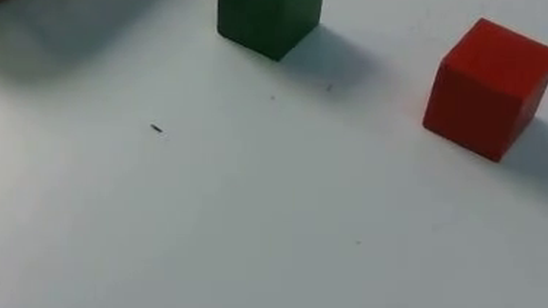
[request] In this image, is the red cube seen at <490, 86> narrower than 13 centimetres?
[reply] Yes
